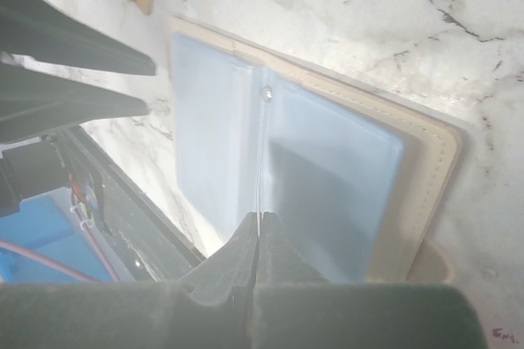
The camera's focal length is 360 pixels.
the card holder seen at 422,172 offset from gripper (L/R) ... 5.1 cm to the right.
